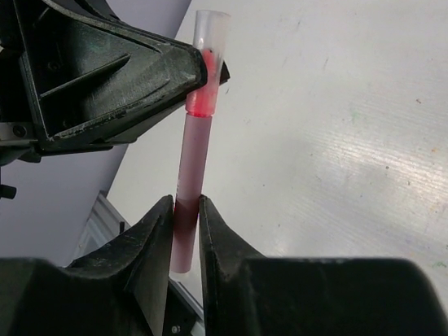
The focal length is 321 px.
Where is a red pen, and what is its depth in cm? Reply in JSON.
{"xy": [194, 155], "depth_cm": 13.3}
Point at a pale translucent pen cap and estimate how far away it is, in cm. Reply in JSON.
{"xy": [212, 28], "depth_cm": 11.9}
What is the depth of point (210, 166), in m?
0.52
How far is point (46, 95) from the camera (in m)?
0.15
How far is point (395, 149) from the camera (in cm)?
33.6
